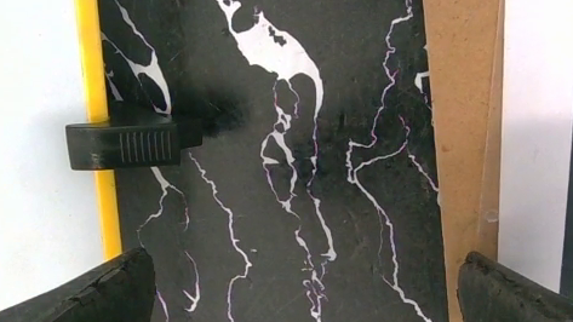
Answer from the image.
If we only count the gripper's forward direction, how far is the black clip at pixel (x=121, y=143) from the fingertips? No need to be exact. The black clip at pixel (x=121, y=143) is 3cm ahead.
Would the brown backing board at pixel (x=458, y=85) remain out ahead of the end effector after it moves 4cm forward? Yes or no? No
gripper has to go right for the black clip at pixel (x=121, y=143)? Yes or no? No
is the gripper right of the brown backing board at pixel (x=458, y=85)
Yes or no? No
